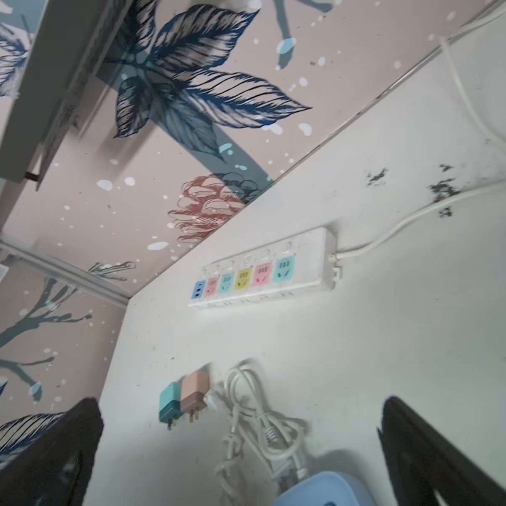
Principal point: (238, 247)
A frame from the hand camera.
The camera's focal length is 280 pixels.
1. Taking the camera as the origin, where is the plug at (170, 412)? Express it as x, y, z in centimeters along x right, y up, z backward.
(-11.0, -24.0, -44.5)
